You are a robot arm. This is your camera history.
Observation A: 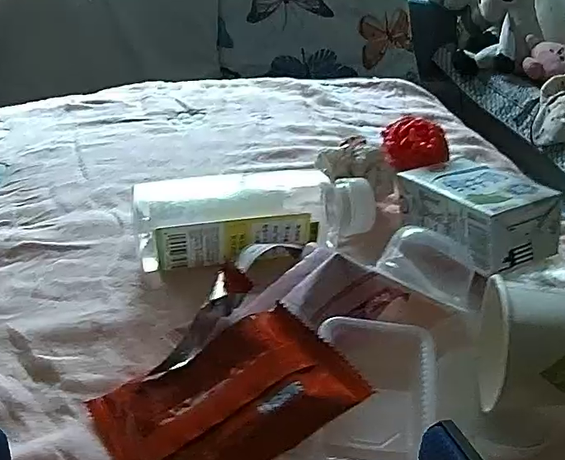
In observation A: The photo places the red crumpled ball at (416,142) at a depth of 0.372 m.
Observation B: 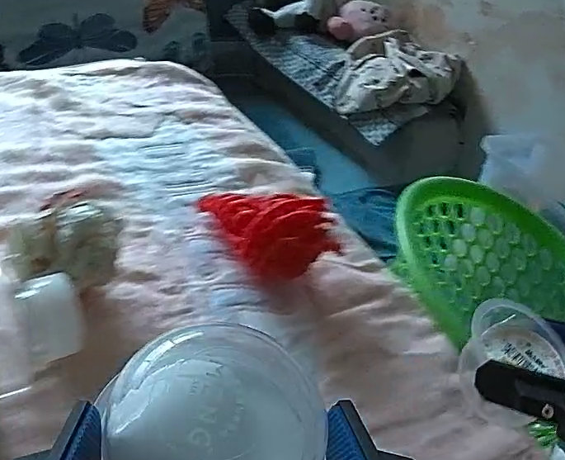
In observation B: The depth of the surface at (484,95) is 1.083 m.
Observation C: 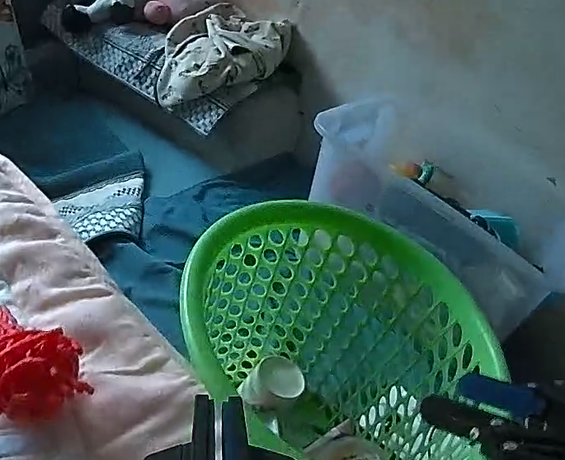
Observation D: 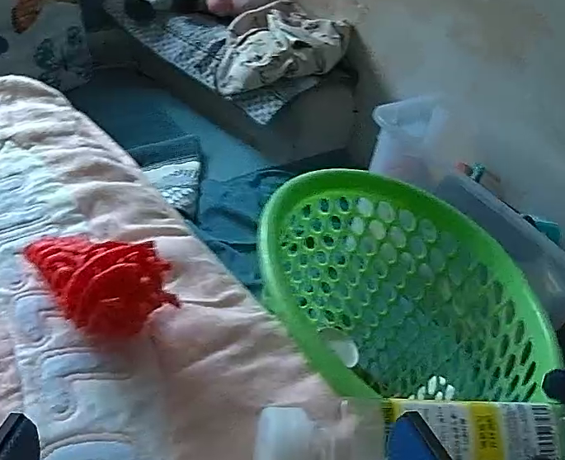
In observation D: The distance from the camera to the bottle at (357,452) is 0.242 m.
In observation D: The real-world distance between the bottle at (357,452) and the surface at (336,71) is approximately 0.953 m.
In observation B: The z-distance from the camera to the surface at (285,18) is 1.250 m.
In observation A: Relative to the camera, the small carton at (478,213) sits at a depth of 0.277 m.
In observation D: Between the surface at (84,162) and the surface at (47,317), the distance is 0.152 m.
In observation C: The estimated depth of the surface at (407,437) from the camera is 0.435 m.
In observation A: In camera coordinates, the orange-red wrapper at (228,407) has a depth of 0.199 m.
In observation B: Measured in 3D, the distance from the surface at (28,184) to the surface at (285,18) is 1.077 m.
